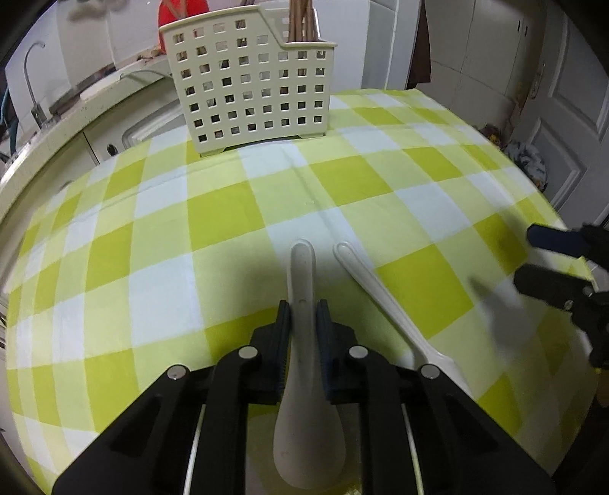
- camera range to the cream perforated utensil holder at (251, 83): 16.5 centimeters.
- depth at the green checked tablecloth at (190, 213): 17.4 centimeters.
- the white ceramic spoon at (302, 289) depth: 13.6 centimeters.
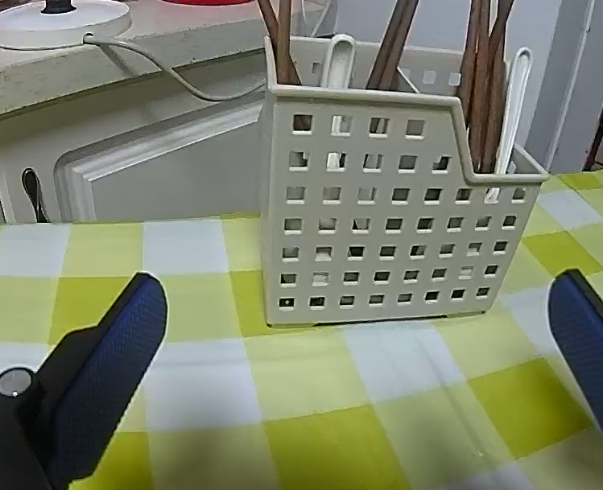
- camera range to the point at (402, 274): 26.9 centimeters.
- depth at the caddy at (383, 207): 23.8 centimeters.
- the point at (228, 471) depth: 21.3 centimeters.
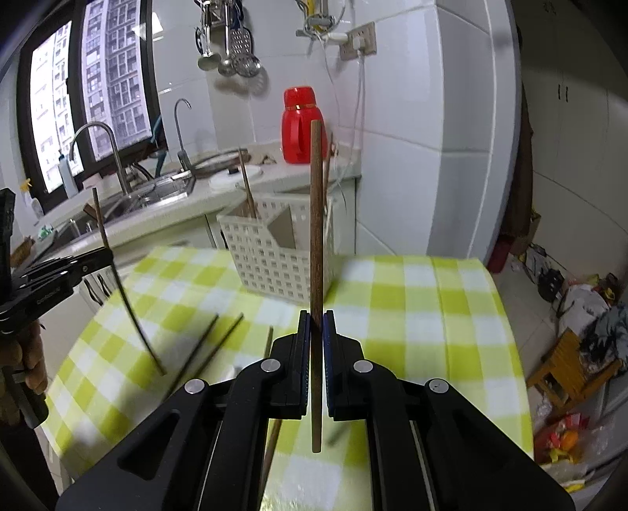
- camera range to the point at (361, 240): 80.2 centimeters.
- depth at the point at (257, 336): 33.2 centimeters.
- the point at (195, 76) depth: 72.8 centimeters.
